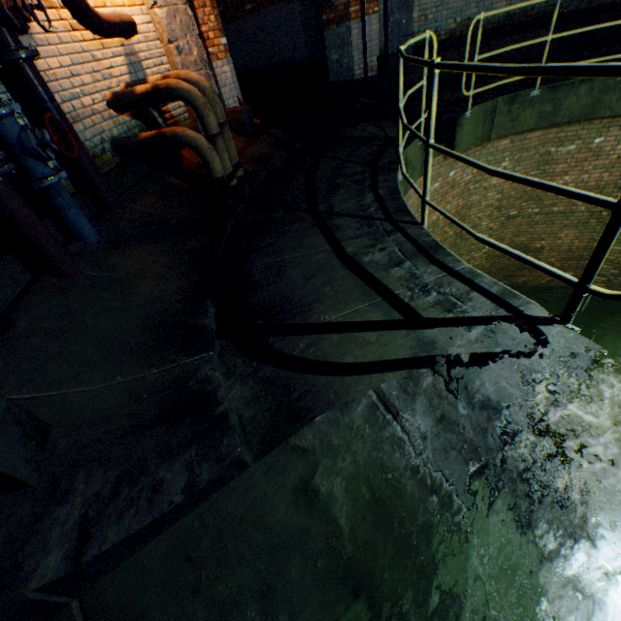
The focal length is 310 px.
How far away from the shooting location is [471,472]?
1439 millimetres

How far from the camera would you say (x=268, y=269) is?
284cm

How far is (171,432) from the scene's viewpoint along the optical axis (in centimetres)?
163

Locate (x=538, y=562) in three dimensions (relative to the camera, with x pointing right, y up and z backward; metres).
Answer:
(0.96, -1.06, -1.31)

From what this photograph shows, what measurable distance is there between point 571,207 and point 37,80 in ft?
31.9

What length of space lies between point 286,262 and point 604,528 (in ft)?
8.43

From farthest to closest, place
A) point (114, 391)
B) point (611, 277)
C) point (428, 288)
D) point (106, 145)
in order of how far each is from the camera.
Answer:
point (611, 277)
point (106, 145)
point (428, 288)
point (114, 391)

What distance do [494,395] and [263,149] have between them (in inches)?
206

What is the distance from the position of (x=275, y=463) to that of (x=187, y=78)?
14.6 ft

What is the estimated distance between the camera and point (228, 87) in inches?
221

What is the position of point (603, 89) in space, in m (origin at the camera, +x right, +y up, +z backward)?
(5.30, 4.00, -5.63)

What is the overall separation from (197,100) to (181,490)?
13.4 ft

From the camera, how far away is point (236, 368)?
80.4 inches

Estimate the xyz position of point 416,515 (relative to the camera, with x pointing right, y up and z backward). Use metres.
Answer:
(0.46, -0.89, -1.35)

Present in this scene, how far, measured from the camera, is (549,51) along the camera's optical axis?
280 inches

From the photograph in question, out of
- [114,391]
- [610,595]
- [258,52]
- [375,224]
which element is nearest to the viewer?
[610,595]

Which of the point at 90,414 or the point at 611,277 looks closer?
the point at 90,414

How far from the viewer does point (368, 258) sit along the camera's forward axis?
8.80 feet

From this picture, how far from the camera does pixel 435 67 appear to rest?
2092 mm

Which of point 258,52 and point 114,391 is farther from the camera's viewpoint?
point 258,52

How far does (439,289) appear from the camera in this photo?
224cm

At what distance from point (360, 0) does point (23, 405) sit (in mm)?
9339

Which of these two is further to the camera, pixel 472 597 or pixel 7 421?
pixel 7 421
